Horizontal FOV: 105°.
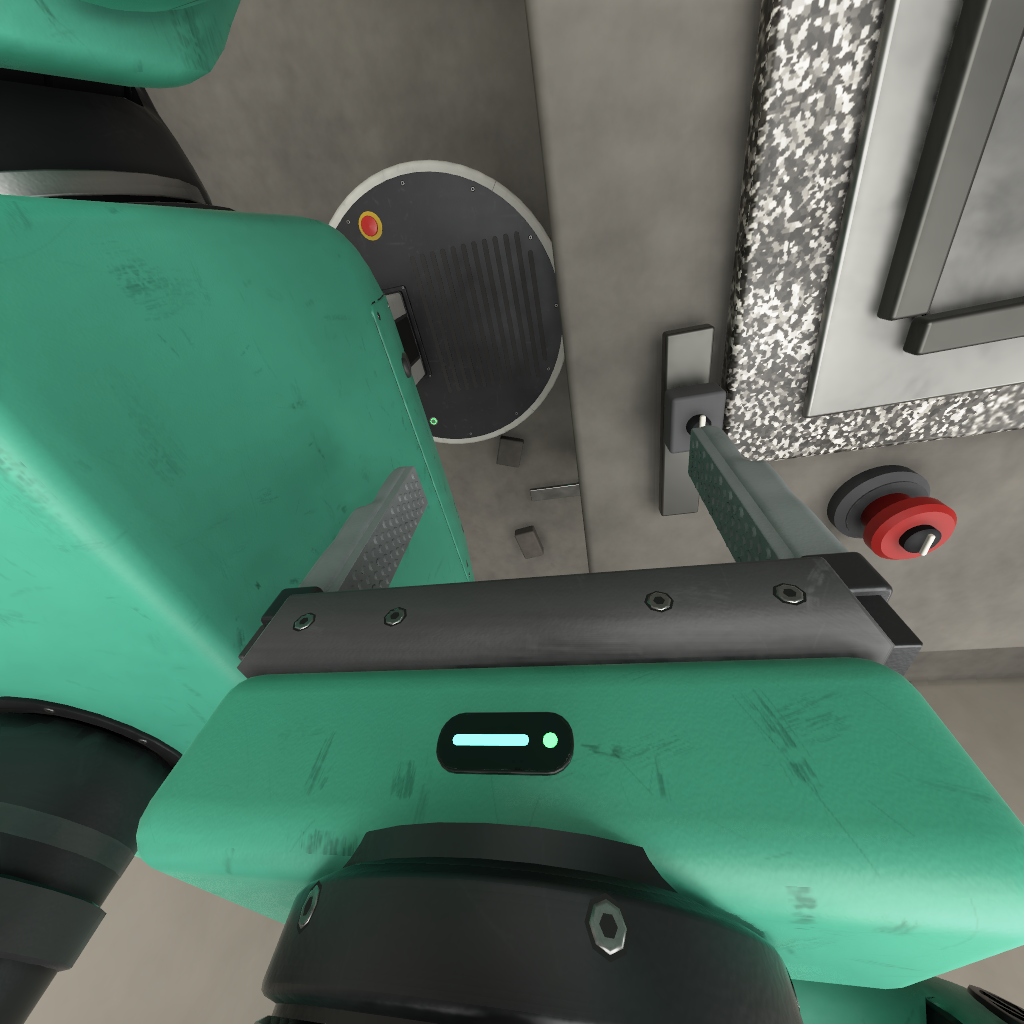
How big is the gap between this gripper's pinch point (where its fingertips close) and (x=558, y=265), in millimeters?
307

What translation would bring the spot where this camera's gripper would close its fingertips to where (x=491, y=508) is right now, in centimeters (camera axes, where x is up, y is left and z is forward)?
(-0.4, 9.3, 133.9)

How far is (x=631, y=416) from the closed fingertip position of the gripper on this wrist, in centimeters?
33.0

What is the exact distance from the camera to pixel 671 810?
0.146 ft

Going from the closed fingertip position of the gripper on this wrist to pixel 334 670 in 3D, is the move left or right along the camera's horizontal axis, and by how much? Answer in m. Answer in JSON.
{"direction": "left", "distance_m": 0.047}

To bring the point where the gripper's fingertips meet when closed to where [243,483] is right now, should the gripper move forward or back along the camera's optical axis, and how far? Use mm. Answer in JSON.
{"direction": "back", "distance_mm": 36}

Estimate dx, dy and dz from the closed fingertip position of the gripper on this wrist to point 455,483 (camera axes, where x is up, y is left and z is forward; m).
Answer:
(0.087, 0.223, 1.285)

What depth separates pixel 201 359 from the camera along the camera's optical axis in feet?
0.385

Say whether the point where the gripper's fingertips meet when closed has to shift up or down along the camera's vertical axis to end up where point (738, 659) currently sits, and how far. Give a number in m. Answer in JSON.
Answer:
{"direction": "down", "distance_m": 0.040}

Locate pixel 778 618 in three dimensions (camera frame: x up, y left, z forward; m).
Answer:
(-0.017, -0.042, 0.062)

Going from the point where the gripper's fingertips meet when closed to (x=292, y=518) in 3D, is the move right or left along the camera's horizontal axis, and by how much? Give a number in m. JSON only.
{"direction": "left", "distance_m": 0.097}

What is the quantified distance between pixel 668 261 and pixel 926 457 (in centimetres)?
39.1

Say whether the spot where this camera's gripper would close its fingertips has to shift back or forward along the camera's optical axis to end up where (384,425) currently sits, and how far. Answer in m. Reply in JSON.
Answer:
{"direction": "forward", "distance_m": 0.067}

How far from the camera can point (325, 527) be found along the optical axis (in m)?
0.165

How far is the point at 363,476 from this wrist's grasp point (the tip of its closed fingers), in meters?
0.098

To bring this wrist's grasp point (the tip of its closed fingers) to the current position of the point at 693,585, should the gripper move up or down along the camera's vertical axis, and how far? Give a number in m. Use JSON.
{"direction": "down", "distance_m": 0.031}

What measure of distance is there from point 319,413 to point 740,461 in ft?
0.539

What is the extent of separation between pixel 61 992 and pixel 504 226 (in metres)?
1.487

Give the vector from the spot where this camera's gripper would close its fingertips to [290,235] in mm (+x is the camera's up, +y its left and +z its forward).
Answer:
(99, 108, 3)

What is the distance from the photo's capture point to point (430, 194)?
0.752m
